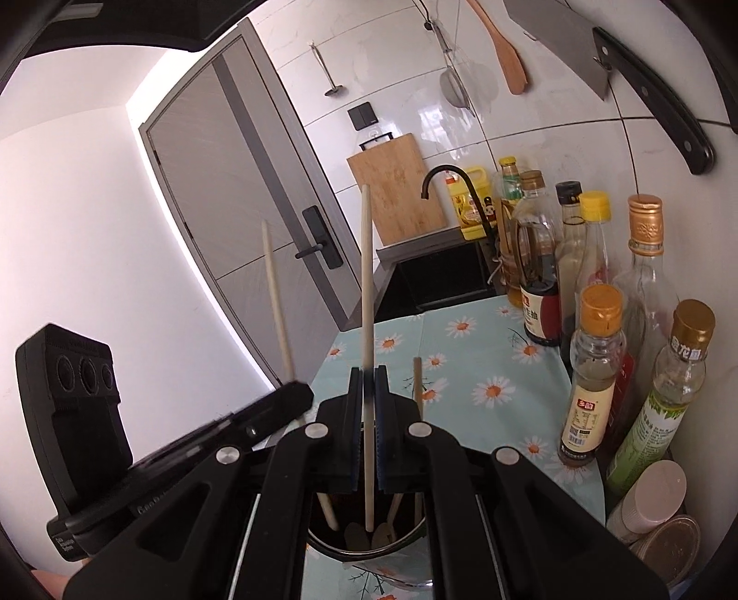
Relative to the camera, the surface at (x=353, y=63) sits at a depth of 73.7 cm.
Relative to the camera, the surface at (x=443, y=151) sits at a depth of 85.2 cm.
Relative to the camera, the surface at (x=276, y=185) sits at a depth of 107.8 cm.
